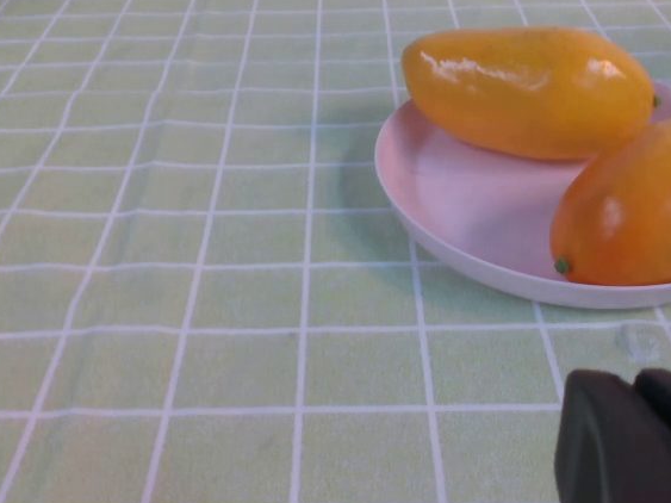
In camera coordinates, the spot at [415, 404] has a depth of 26.0 cm.
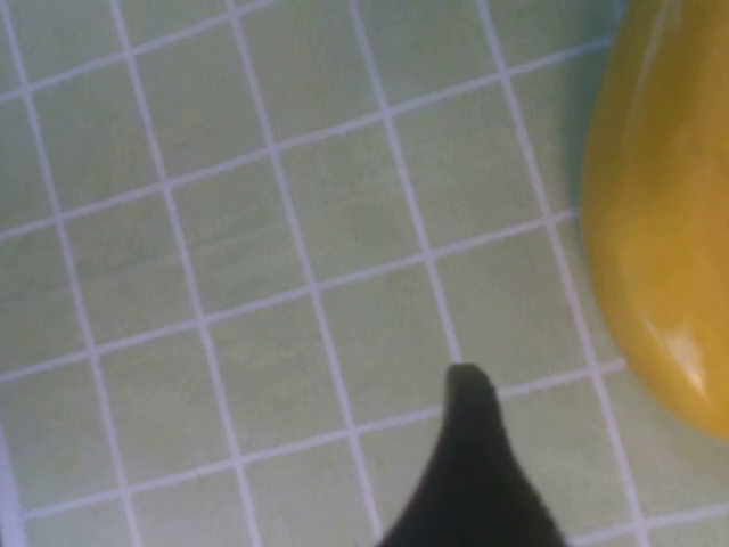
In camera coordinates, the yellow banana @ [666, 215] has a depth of 19.8 cm.
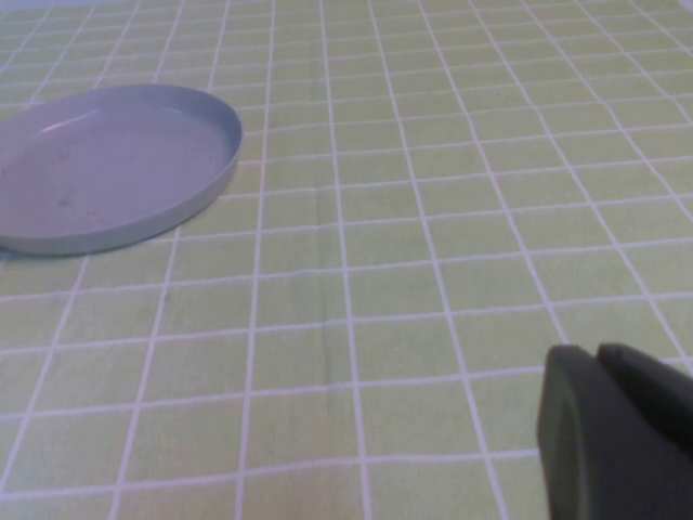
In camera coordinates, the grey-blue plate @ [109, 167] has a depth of 46.2 cm.
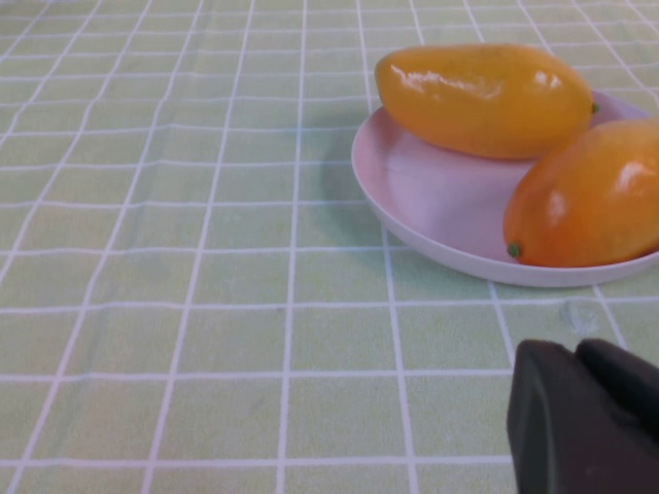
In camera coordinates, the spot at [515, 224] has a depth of 28.6 cm.
